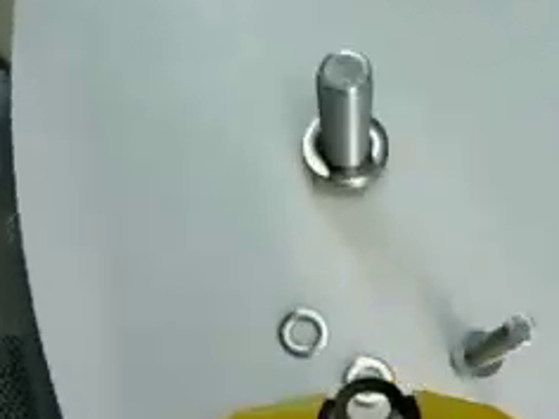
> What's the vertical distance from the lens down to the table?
It's 19.7 centimeters up.
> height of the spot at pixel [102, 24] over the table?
Its height is 0.0 centimeters.
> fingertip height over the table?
The drop is 5.8 centimeters.
